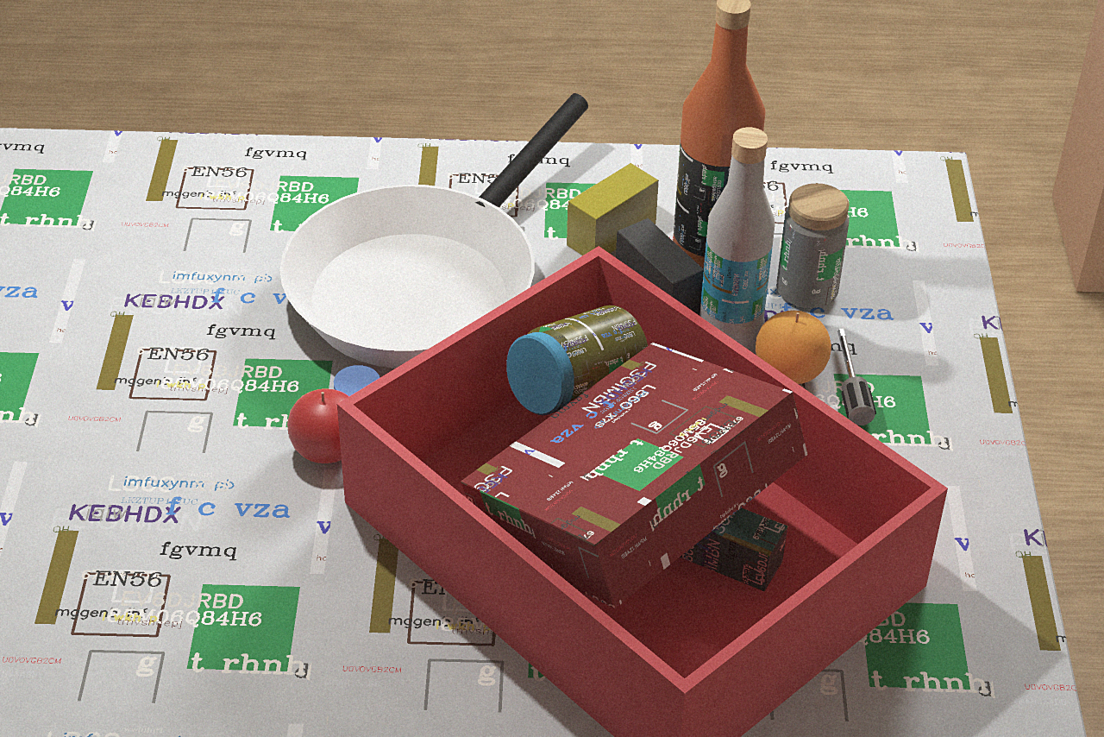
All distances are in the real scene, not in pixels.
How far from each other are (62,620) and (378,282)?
477 millimetres

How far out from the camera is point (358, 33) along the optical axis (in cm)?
365.5

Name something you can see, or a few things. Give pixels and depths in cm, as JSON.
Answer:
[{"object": "block", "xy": [611, 209], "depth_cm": 195.7}]

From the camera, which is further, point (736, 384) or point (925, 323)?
point (925, 323)

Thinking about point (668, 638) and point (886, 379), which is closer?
point (668, 638)

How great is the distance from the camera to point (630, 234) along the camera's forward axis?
191.5 centimetres

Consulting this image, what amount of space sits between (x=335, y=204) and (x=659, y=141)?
1.53 m

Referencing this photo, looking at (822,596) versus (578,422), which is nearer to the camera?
(822,596)

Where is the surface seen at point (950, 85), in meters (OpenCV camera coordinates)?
(0.703, -0.498, 3.567)

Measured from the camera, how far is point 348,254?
78.09 inches

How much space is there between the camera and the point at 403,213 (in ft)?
6.57

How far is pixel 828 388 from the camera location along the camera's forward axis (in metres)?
1.86

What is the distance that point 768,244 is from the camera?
1.82m

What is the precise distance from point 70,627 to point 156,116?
1.95 metres

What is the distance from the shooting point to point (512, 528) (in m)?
1.59

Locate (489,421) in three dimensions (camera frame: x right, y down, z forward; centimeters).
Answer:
(-5.6, 4.8, 182.1)

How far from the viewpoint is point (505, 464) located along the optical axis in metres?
1.62

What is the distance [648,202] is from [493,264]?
166mm
